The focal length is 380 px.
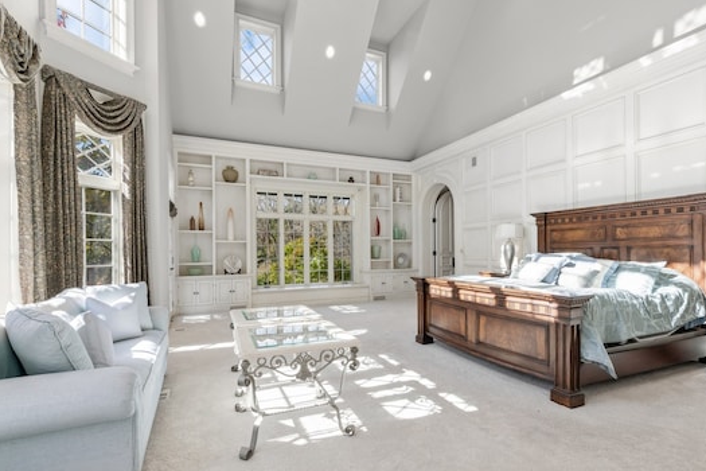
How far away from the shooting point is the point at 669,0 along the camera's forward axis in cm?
402

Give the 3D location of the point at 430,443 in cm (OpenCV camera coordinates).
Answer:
(43, 116, 204)

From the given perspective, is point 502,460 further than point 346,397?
No

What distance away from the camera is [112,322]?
272 centimetres

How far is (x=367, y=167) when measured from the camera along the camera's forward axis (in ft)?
26.9

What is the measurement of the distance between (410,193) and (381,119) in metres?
1.80

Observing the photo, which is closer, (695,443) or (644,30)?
(695,443)

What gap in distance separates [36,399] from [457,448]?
6.25 ft

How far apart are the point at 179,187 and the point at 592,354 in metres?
6.49

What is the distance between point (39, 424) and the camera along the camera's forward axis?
1.37 meters

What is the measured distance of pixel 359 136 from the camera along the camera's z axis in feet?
25.9

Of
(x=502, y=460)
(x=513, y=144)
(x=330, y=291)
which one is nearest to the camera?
(x=502, y=460)

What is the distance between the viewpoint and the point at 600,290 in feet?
10.4

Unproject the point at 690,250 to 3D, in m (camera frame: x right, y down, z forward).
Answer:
(3.30, 0.16, 3.63)

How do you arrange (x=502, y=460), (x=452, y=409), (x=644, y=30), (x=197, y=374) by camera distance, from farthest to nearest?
(x=644, y=30)
(x=197, y=374)
(x=452, y=409)
(x=502, y=460)

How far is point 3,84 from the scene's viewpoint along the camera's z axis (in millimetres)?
2825

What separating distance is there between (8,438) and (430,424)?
1994mm

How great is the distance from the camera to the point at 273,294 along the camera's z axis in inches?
280

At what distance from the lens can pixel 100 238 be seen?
4.20 m

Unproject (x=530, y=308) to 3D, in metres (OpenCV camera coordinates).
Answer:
(1.36, 0.57, 2.84)

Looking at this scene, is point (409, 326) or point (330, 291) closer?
point (409, 326)

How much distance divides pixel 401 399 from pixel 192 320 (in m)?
4.19

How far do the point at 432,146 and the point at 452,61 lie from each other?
63.7 inches
